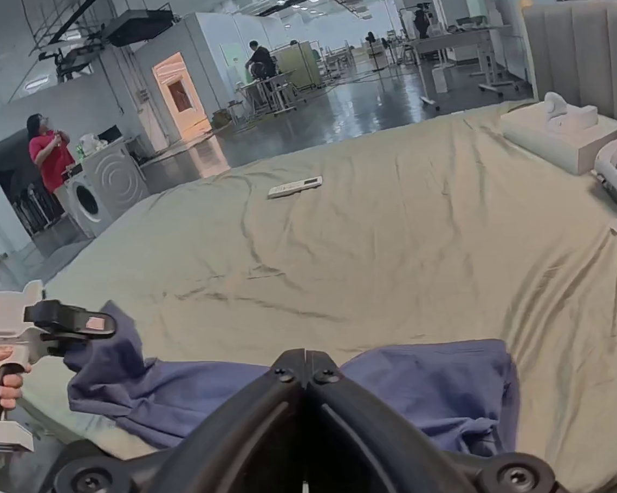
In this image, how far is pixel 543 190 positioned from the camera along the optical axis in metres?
0.478

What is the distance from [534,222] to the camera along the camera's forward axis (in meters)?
0.430

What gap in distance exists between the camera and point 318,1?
211.80 inches

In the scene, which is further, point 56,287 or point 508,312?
point 56,287

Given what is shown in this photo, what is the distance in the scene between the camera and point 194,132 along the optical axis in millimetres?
6500

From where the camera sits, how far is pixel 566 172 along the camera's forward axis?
1.607ft

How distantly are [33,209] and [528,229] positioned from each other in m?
7.619

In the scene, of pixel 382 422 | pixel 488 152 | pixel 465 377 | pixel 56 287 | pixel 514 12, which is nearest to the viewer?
pixel 382 422

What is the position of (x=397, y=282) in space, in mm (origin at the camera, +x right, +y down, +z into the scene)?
(133, 54, 448)

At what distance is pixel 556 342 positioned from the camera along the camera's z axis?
0.269m

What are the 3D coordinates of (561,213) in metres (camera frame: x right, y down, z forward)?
(0.438, -0.048, 0.415)

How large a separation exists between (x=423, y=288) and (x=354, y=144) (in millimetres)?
748

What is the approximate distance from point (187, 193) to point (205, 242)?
58.5cm

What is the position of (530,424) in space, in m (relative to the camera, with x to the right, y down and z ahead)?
(0.215, 0.177, 0.219)

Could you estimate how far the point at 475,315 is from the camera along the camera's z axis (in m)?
0.350

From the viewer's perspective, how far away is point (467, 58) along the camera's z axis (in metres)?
4.353

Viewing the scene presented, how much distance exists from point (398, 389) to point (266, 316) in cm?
24.7

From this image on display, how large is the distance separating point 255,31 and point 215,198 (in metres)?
6.883

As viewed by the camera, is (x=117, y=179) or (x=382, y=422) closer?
(x=382, y=422)

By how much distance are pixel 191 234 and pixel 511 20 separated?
3980mm

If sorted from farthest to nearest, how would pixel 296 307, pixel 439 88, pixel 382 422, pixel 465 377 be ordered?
pixel 439 88 > pixel 296 307 > pixel 465 377 > pixel 382 422

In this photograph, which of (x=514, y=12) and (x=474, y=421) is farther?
(x=514, y=12)

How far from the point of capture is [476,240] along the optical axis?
1.493 ft
